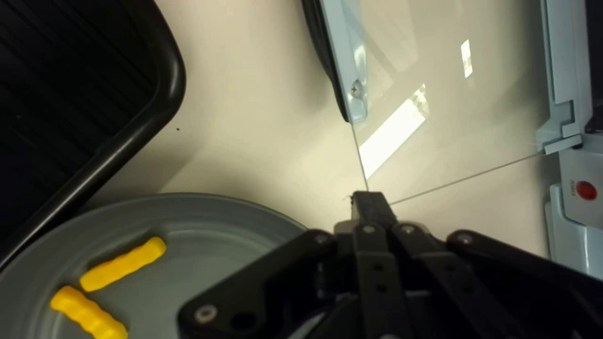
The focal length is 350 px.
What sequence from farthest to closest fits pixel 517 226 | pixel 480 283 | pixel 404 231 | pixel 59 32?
pixel 517 226
pixel 59 32
pixel 404 231
pixel 480 283

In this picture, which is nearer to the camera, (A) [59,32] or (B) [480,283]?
(B) [480,283]

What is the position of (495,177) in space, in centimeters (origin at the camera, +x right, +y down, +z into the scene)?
(15.4, 0.5, 27.7)

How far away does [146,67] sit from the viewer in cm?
20.9

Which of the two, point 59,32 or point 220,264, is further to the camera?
point 220,264

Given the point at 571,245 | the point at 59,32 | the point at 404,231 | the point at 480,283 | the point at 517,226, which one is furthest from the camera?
the point at 517,226

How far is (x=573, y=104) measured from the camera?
8.59 inches

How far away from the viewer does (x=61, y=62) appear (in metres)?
0.20

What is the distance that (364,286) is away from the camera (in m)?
0.09

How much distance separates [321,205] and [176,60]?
135mm

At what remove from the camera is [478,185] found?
0.28 meters

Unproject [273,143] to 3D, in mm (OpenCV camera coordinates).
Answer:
(-20, -18, 237)

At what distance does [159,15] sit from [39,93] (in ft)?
0.29

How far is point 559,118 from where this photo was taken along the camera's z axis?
22.1 cm

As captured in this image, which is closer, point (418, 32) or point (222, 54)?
point (222, 54)

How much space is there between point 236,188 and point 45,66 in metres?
0.13

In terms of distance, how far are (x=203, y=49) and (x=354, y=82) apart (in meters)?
0.10

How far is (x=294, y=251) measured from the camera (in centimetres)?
11.3

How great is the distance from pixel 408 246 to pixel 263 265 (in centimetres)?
4.9

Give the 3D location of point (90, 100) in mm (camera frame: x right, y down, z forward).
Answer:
(-128, -43, 208)

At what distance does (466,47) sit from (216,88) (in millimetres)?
178

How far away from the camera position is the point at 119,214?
0.20 metres

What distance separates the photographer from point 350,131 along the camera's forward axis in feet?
0.80
